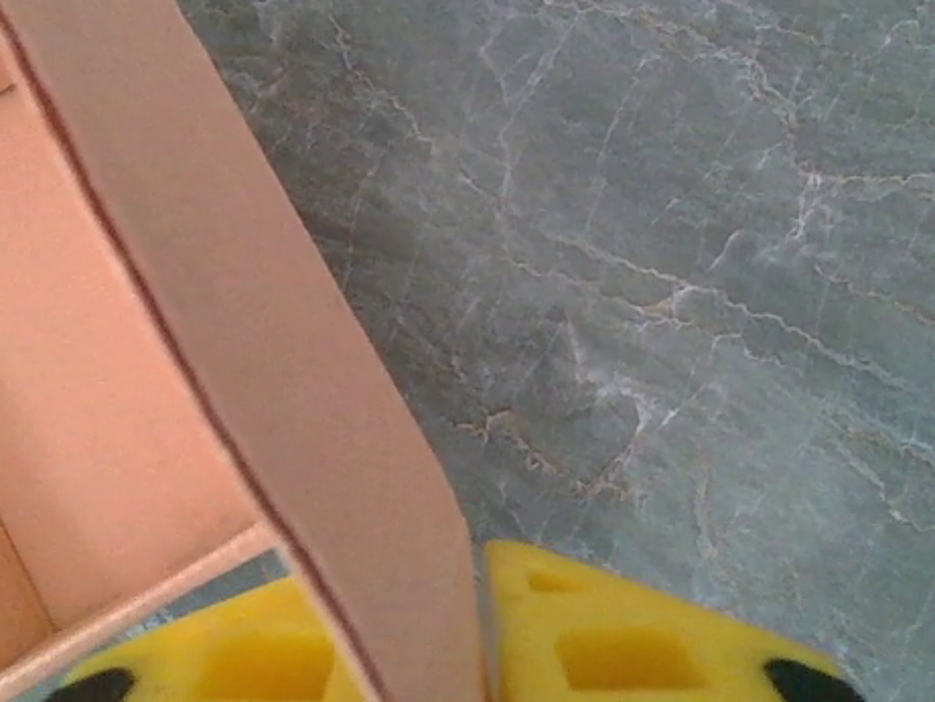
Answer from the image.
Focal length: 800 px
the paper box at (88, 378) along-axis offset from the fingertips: 4.4 inches.
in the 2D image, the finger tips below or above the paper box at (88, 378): Below.
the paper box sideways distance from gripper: Left by 3.8 inches.
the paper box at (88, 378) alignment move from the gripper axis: Left by 3.8 inches, down by 1.8 inches.
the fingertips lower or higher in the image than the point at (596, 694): Higher.
